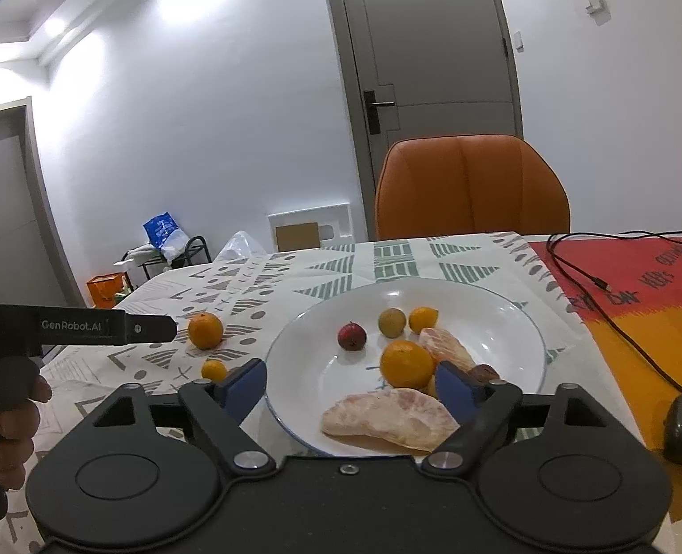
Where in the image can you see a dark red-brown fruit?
(485,373)

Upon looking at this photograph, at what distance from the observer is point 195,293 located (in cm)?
48.4

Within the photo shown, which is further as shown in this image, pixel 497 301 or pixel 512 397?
pixel 497 301

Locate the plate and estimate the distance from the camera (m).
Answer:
(509, 312), 0.247 m

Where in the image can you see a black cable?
[599, 281]

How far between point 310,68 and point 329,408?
1702 mm

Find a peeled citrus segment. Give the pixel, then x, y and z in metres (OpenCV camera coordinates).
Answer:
(391, 421), at (0.031, 0.089, 0.189)

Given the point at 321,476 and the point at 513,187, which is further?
the point at 513,187

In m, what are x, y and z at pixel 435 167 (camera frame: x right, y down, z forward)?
(0.221, -0.260, 0.729)

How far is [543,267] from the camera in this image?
32.9cm

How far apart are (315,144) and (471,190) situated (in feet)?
3.626

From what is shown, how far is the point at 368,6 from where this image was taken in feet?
4.157

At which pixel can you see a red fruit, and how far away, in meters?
[352, 335], 0.283 meters

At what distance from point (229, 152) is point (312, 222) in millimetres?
630

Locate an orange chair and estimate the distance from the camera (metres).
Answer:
(471, 187), 0.743 metres

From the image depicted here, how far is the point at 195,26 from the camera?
1375 mm

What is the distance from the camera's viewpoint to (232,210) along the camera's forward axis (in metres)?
1.851

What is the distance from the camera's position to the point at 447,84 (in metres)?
1.395

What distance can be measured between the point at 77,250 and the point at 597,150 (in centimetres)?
333.8

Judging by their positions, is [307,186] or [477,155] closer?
[477,155]

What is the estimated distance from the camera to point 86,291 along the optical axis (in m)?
2.212

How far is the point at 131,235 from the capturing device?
2017mm

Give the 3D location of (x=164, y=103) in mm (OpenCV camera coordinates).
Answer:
(-1074, -1055, 1602)
